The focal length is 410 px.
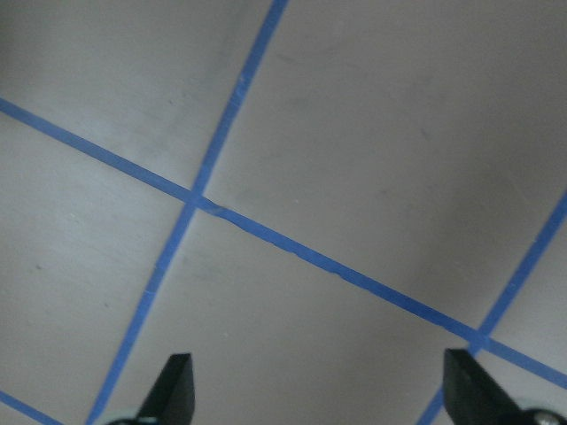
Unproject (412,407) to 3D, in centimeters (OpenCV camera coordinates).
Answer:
(9.9, 15.2, 32.0)

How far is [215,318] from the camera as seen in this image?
1.073 ft

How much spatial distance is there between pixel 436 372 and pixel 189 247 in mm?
212

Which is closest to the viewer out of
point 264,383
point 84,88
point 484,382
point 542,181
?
point 484,382

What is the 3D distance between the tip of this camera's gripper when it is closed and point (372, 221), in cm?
15.8

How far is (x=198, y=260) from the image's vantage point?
0.321m

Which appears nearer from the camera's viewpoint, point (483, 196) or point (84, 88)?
point (483, 196)

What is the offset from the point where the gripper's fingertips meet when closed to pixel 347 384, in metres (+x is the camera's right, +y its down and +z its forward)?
(0.037, 0.078, 0.163)

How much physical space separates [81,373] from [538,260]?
0.371m

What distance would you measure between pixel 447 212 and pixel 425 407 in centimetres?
15.4

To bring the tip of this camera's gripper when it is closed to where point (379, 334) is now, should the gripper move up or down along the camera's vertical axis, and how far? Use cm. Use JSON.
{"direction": "down", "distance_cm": 3.5}

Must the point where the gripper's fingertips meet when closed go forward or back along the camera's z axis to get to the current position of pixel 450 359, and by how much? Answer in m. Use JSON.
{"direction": "back", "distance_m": 0.021}

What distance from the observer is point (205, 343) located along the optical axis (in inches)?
13.05

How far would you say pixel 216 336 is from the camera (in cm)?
33.0

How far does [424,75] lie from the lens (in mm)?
280

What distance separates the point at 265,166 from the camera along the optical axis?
30.3cm

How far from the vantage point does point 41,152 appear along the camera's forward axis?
32.1 cm

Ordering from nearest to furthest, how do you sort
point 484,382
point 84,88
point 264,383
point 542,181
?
point 484,382, point 542,181, point 84,88, point 264,383

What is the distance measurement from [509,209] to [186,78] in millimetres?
248

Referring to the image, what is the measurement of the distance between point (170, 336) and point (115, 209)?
0.365 feet

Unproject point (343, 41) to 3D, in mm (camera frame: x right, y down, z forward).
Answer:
(40, -117, 282)

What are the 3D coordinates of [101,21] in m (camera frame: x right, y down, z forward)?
(-0.134, -0.139, 0.299)

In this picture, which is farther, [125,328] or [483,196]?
[125,328]

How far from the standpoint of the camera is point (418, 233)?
0.976 feet

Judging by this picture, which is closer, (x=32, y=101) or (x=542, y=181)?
(x=542, y=181)

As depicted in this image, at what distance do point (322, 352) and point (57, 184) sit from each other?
0.246m

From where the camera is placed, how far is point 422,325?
1.012 feet
